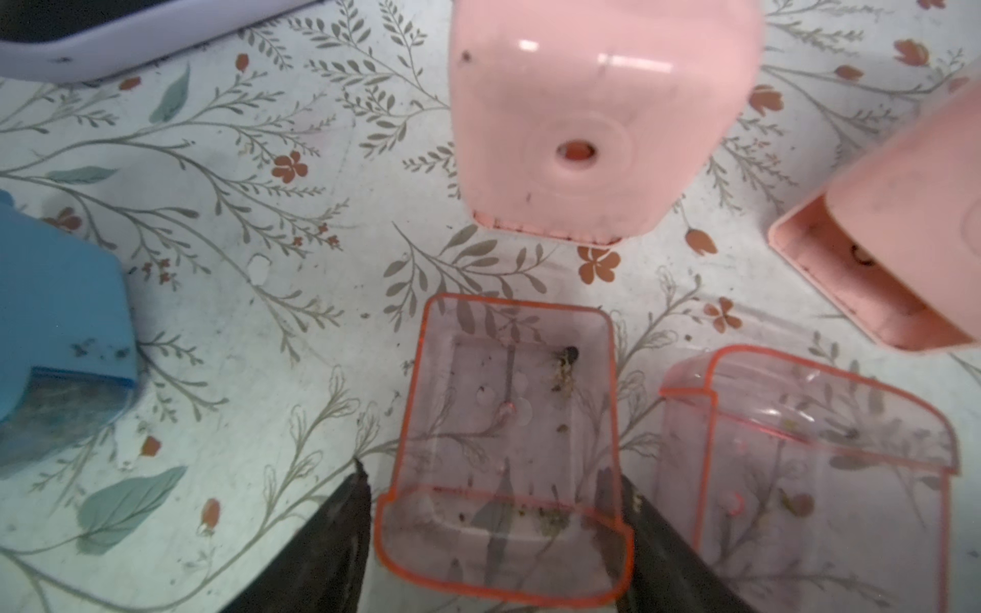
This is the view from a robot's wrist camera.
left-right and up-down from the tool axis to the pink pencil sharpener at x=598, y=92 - Right by 18 mm and up by 91 mm
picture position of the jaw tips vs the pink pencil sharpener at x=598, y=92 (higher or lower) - Lower
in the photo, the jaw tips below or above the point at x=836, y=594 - Above
